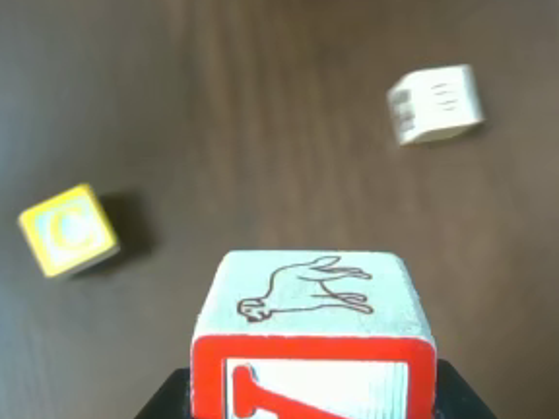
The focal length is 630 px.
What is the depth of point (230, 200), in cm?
30.7
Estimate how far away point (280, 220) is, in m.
0.31
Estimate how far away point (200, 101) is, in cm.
31.3
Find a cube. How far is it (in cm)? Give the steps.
Location: (313, 350)
Opposite edges: (193, 392), (433, 392)
Span in pixels = 433 - 193 = 240 px
Actual span ≈ 2.8 cm
Distance = focal length × actual span / span in pixels = 630 × 2.8 / 240 = 7.3 cm
